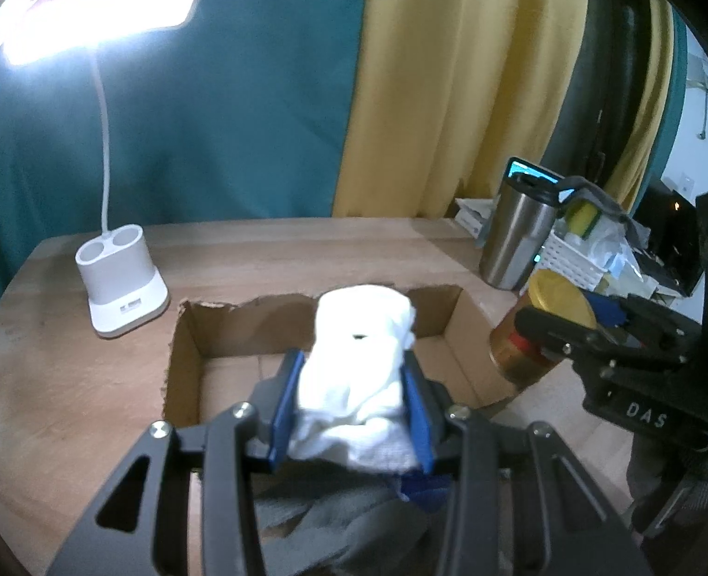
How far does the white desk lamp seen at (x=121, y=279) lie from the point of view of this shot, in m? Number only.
0.239
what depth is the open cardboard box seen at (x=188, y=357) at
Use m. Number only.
0.190
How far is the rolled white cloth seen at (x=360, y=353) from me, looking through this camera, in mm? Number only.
111
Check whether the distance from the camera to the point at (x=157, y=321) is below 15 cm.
No.
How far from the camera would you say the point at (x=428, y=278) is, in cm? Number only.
38.8
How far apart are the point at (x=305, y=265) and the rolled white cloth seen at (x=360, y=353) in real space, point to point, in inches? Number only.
10.8
